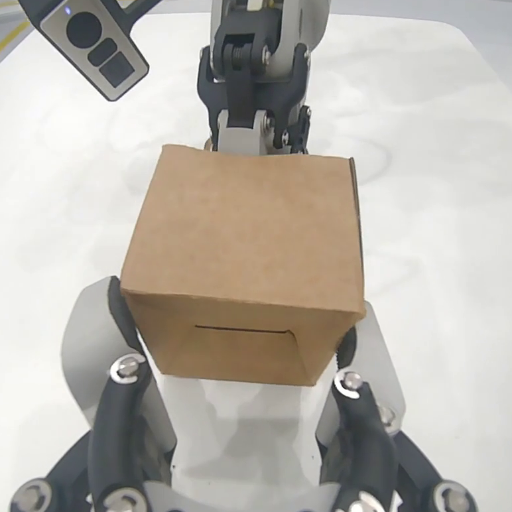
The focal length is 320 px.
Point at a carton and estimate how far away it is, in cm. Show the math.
Position in the image: (244, 246)
Edge pixels: (127, 253), (363, 274)
Apparent size = sqrt((363 - 127)**2 + (274 - 253)**2) = 237 px
Real size ~ 7.6 cm
Depth = focal length * real size / apparent size = 320 * 7.6 / 237 = 10.3 cm
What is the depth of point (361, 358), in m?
0.096
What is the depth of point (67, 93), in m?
0.323
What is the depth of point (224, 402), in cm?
16.2
